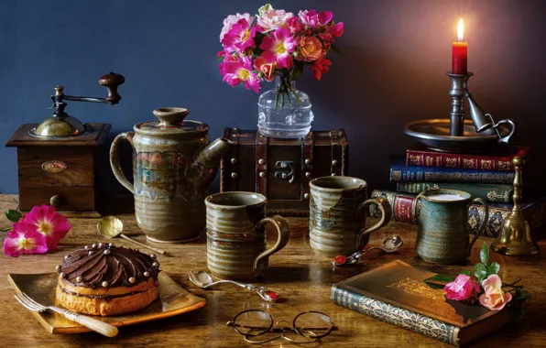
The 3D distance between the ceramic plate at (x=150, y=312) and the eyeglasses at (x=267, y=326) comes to 0.13m.
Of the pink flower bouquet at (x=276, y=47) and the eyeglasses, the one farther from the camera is the pink flower bouquet.
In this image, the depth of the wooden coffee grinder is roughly 1.71m.
